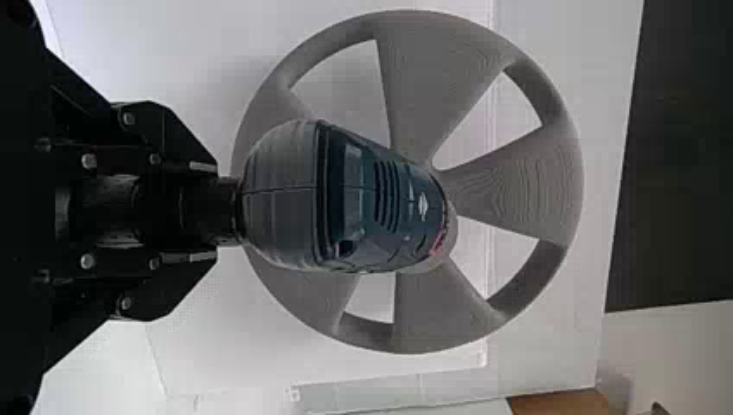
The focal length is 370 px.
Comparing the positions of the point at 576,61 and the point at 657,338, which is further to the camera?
the point at 657,338

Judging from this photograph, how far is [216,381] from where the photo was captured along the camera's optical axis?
1.460ft

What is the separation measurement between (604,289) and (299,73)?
3.830ft

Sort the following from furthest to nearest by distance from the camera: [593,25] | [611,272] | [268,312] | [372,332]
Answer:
1. [611,272]
2. [593,25]
3. [268,312]
4. [372,332]

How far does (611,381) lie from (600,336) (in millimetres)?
318

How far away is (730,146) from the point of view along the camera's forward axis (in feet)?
3.485

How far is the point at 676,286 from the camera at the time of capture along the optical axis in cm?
119.0

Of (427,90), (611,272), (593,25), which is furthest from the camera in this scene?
(611,272)

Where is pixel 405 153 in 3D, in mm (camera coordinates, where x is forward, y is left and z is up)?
(303, -32, 46)

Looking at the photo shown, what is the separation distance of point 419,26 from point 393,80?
4.1 centimetres

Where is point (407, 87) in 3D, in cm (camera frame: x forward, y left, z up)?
(27.7, -3.1, 9.1)

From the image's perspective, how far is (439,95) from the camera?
0.277 metres

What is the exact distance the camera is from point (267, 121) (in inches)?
11.69

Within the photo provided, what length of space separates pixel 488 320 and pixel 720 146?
3.940 ft

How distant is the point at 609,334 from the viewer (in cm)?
125.5

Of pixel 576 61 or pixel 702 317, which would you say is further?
pixel 702 317

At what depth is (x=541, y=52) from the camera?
3.006 ft

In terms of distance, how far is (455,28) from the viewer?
26.7 cm

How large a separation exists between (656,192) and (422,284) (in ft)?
3.653

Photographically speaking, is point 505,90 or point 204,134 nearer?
point 204,134

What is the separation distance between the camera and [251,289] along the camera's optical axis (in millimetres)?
417

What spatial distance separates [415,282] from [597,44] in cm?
93.1

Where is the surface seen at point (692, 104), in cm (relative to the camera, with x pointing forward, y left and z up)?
(101.5, -89.7, 29.0)
